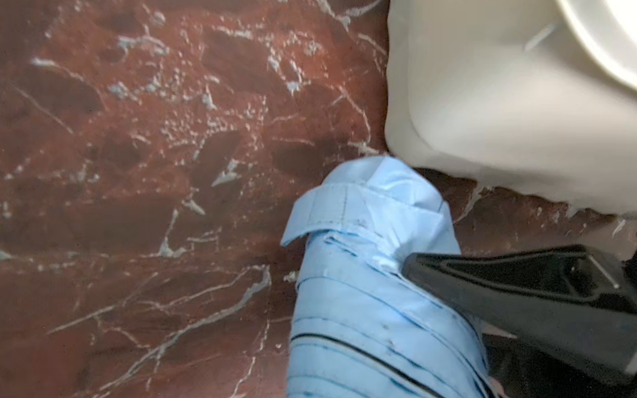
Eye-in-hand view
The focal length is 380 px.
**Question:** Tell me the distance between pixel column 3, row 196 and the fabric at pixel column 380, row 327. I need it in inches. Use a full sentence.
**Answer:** The real-world distance between pixel column 3, row 196 and the fabric at pixel column 380, row 327 is approximately 6.1 in.

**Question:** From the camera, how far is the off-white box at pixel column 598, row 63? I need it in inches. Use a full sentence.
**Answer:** Relative to the camera, the off-white box at pixel column 598, row 63 sits at a depth of 3.8 in.

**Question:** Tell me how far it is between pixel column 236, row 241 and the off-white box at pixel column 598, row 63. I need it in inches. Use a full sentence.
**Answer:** The distance of pixel column 236, row 241 from the off-white box at pixel column 598, row 63 is about 6.2 in.

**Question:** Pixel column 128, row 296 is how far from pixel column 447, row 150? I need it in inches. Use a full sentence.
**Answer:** Pixel column 447, row 150 and pixel column 128, row 296 sit about 6.3 in from each other.

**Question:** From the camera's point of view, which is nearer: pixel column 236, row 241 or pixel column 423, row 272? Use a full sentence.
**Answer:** In the comparison between pixel column 236, row 241 and pixel column 423, row 272, the closer to the camera is pixel column 423, row 272.

